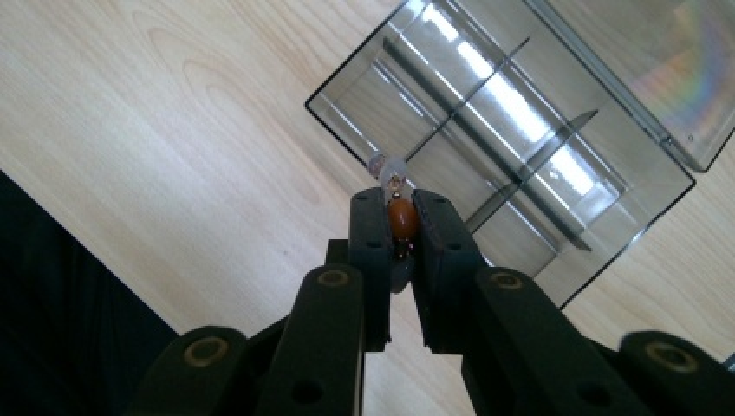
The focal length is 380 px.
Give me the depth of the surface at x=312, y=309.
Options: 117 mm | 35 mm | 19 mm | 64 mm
64 mm

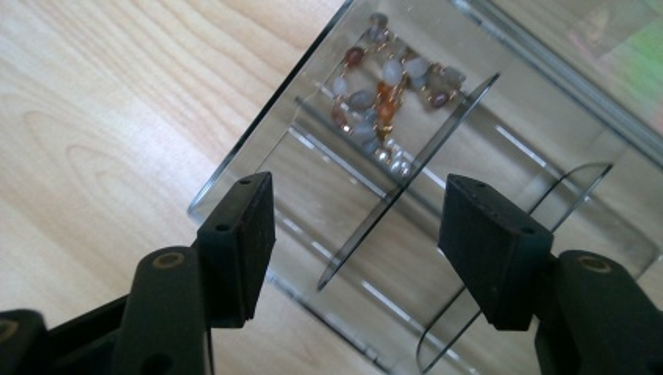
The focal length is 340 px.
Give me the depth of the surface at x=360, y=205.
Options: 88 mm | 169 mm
169 mm

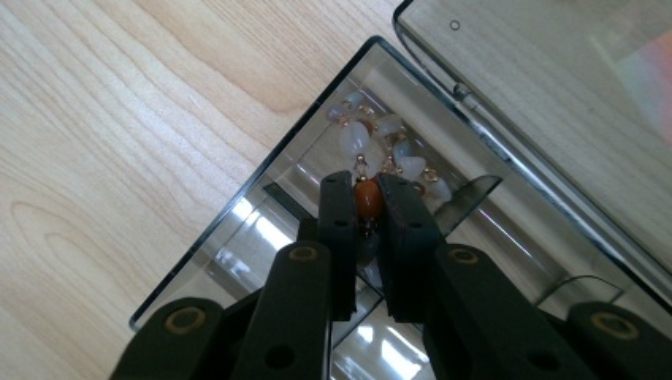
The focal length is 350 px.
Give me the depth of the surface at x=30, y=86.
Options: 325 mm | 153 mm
153 mm

